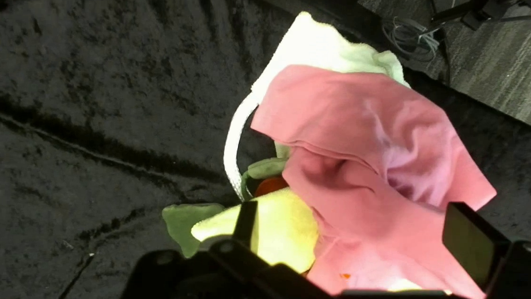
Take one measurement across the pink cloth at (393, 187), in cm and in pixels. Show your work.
Physical size: about 17.2 cm
Edge pixels: (283, 175), (490, 198)
Size in pixels = sqrt((490 - 283)^2 + (198 - 175)^2) = 208 px
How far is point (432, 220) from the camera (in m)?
0.23
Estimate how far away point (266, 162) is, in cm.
36.8
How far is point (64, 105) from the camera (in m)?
0.37
